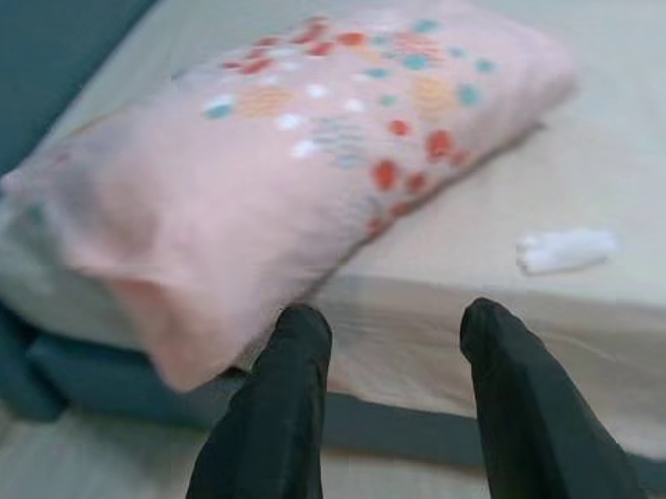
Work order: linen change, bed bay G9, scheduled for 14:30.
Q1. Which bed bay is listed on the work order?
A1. Bay G9

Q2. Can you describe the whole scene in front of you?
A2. A pink pillow with a colourful floral pattern lies at an angle on a bed with a pale cream sheet and a dark blue-green frame. A small white item lies on the sheet to the right. My two dark gripper fingers reach in from the bottom of the view, which is somewhat blurry.

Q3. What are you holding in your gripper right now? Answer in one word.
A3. Nothing

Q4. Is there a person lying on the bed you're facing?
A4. No, nobody is there.

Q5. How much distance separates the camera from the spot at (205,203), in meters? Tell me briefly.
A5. The spot at (205,203) has a depth from the camera of 0.498 m.

